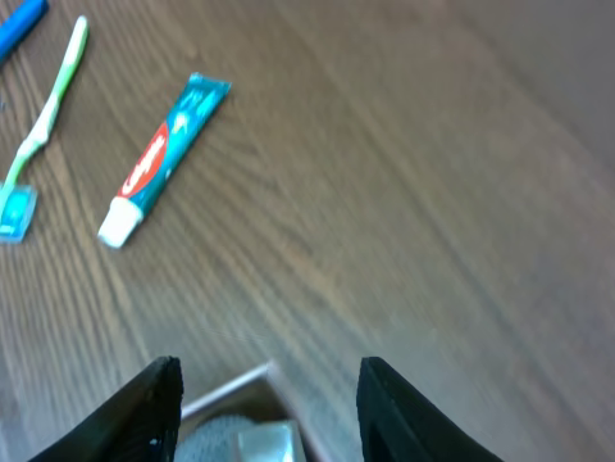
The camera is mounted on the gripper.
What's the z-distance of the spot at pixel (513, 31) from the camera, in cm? Maybe 40.2 cm.
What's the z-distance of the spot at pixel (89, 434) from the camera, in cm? Maybe 5.8 cm.
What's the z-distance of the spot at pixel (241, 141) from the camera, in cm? Maybe 30.0 cm.
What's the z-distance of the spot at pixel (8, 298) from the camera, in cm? Maybe 22.5 cm.
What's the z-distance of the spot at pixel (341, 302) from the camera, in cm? Maybe 26.7 cm.
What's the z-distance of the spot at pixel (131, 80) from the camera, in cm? Maybe 30.3 cm.
